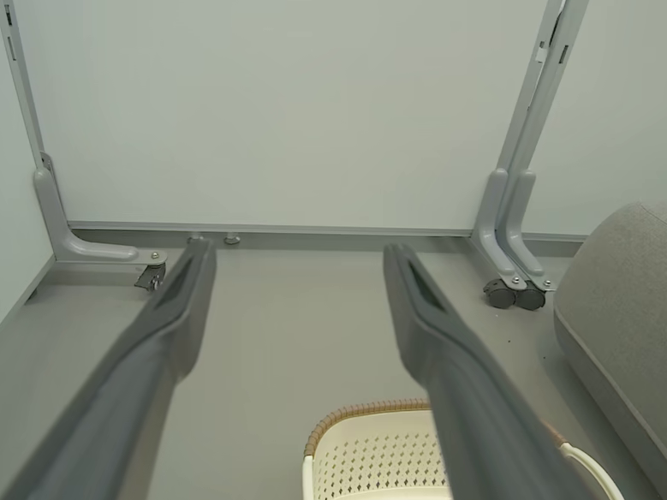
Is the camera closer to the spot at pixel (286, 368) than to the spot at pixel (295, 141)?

Yep.

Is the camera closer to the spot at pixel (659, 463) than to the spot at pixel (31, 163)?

Yep.

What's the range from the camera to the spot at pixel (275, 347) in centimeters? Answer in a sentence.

The depth is 74.8 centimetres.

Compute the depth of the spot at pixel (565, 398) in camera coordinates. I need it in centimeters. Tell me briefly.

About 74.3 centimetres.

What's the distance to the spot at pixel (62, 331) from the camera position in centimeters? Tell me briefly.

70.4 centimetres, roughly.

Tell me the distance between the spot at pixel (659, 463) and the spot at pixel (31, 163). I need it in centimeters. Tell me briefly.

Best guess: 100.3 centimetres.

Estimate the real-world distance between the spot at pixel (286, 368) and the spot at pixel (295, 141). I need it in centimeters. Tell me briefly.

About 44.0 centimetres, straight-line.

